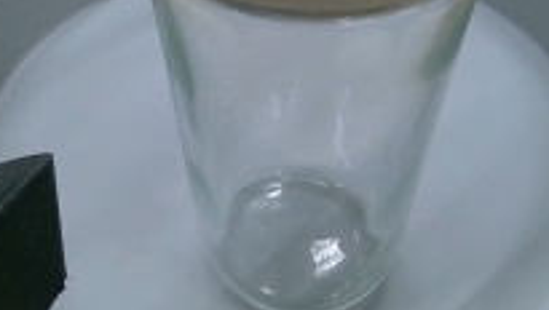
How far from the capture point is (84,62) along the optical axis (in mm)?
245

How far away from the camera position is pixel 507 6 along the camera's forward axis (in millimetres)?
253

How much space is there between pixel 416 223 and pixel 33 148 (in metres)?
0.141

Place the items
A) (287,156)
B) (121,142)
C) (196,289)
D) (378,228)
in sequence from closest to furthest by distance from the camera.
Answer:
(287,156) → (378,228) → (196,289) → (121,142)

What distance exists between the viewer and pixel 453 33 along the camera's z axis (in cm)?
10.1

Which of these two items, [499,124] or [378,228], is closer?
[378,228]

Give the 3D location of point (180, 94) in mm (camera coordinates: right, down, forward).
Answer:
(-19, -12, 116)

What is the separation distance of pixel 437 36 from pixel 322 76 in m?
0.020

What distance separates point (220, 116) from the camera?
0.358 ft

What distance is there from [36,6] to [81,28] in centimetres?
2.3

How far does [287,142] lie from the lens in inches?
4.29

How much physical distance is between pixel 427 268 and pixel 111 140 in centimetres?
12.2

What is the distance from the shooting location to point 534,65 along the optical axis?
241mm

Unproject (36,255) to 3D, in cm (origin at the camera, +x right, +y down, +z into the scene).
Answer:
(-3.6, 1.5, 8.6)

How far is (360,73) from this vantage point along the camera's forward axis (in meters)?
0.095

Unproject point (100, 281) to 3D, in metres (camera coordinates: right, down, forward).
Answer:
(-0.054, 0.040, 0.179)

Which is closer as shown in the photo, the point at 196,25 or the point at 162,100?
the point at 196,25

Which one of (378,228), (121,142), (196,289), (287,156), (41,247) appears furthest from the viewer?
(121,142)

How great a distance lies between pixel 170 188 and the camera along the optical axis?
203 millimetres

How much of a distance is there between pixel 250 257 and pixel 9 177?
0.076 meters

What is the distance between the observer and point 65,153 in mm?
213

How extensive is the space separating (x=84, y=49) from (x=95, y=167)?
6.7 centimetres

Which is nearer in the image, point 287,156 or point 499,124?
point 287,156
